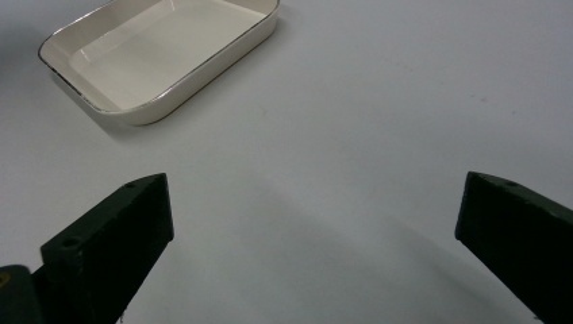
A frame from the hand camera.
1. At which pixel can you see the tray, and how far away, in cm?
(204, 74), 18.2 cm
2. How far is pixel (150, 300) from me, looking through this camera in cm?
Close to 11.8 cm.
3. Find out if pixel (234, 191) is farther than 27 cm from the camera
(Y/N)
N.
